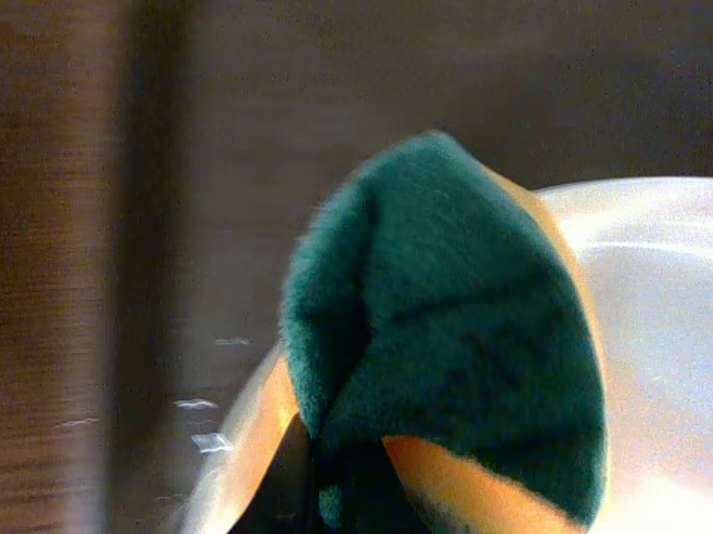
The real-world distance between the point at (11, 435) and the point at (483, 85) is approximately 15.7cm.
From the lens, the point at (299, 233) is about 12.4cm away.
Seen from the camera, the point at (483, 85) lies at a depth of 12.2cm.
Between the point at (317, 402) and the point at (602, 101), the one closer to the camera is the point at (317, 402).
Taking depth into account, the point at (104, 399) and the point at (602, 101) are 14.9cm apart.
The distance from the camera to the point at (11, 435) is 12.8cm.
